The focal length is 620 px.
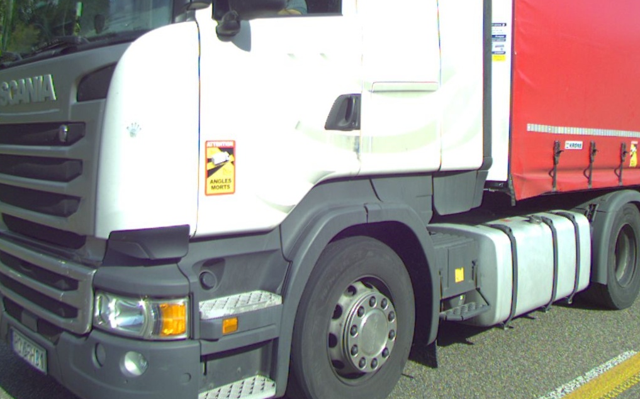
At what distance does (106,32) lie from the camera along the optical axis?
9.21 feet

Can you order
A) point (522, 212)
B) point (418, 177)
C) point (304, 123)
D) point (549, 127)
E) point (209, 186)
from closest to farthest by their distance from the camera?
1. point (209, 186)
2. point (304, 123)
3. point (418, 177)
4. point (549, 127)
5. point (522, 212)

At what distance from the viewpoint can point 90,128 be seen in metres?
2.90

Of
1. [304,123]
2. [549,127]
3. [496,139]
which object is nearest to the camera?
[304,123]

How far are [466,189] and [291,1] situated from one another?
1.91 metres

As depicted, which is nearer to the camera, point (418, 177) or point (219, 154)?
point (219, 154)

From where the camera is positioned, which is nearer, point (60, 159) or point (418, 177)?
point (60, 159)

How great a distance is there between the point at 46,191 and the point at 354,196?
173 cm

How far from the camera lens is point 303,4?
3223mm

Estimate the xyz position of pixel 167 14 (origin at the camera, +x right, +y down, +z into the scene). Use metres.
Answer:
(-0.68, -0.78, 2.66)

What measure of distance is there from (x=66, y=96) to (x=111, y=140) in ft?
2.01

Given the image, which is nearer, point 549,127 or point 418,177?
point 418,177

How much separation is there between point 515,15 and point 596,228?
220cm

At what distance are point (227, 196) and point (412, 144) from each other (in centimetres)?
134

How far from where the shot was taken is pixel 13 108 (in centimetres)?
373

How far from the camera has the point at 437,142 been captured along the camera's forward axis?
3.89 metres

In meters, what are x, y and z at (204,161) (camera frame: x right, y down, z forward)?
(-0.53, -0.16, 2.78)

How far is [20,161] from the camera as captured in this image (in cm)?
362

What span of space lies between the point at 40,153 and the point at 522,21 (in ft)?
10.9

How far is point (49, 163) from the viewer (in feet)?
10.8

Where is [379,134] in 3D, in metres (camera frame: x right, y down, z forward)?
(0.33, -0.35, 3.52)

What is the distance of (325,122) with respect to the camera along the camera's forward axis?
10.6 ft

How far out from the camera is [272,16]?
2.90 metres
